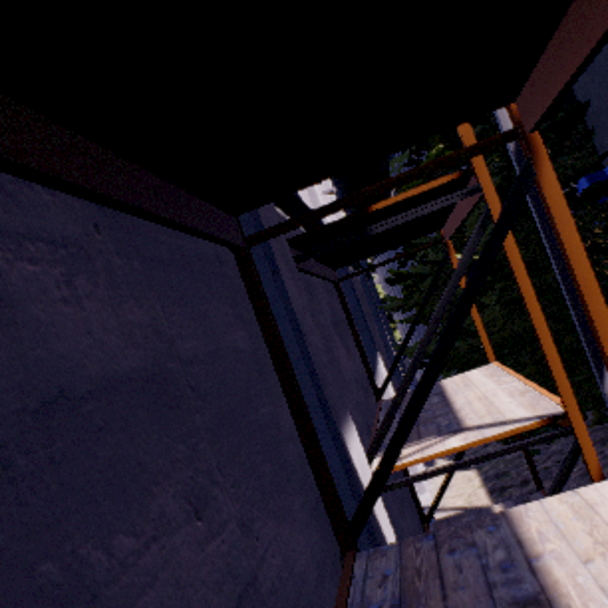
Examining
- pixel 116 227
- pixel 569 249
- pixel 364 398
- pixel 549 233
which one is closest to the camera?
pixel 116 227

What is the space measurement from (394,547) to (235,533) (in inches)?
62.5

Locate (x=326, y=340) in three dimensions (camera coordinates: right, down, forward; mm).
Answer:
(239, 421, 7121)

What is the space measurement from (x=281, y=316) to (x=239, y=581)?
2.21 metres

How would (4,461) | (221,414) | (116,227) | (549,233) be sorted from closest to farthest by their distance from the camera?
(4,461) < (116,227) < (221,414) < (549,233)

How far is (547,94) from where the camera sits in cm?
311

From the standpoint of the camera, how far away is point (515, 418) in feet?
19.0

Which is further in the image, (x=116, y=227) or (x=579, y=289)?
(x=579, y=289)

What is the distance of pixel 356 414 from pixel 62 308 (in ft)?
19.2

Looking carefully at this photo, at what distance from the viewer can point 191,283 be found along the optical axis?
3.03 meters

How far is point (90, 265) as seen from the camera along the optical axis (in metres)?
2.04

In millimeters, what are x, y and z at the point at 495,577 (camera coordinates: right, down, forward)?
(865, 1246, 2905)

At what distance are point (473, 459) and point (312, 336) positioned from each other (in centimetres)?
186

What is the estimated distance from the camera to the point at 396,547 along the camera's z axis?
12.0 feet

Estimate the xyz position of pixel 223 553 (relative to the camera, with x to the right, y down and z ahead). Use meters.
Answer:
(-0.29, 0.89, 2.23)

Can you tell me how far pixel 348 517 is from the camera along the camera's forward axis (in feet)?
13.8

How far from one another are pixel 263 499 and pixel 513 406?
4.07m

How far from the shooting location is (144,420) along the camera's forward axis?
78.9 inches

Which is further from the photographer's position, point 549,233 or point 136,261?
point 549,233

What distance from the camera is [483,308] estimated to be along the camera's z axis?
15330mm

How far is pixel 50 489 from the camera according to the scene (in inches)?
55.8

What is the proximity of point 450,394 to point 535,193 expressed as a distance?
437cm

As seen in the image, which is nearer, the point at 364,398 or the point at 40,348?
the point at 40,348
